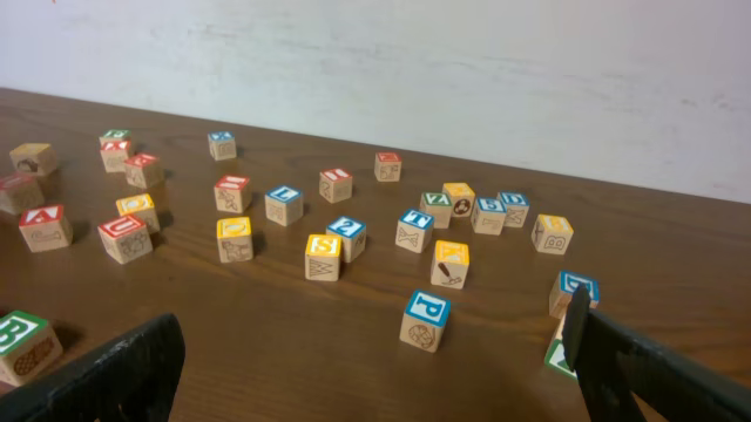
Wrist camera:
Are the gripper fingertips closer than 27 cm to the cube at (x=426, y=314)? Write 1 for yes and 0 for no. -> 1
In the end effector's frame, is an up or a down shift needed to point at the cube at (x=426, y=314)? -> down
